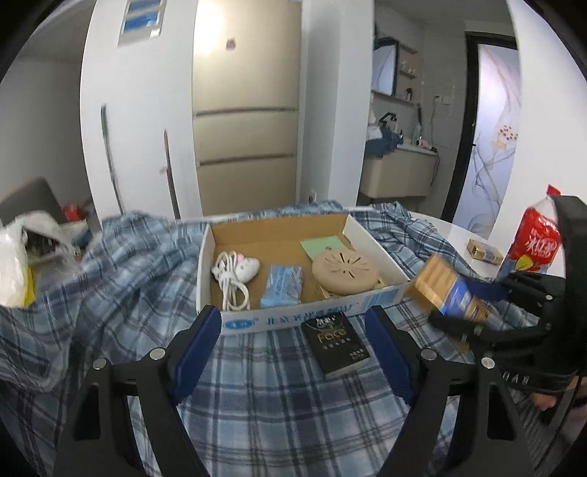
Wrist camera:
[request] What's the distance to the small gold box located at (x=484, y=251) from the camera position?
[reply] 35.1 centimeters
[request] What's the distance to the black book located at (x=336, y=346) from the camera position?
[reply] 19.4 centimeters
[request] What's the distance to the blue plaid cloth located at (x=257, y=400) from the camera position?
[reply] 16.3 centimeters
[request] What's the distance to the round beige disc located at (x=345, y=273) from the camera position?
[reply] 25.4 centimeters
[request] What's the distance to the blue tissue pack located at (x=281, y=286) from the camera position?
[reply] 24.4 centimeters
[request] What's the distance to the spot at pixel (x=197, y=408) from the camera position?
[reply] 14.6 centimeters
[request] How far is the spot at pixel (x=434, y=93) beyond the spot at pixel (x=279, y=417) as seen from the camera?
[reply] 128.4 centimeters
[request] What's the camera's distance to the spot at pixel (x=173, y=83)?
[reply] 101.6 centimeters
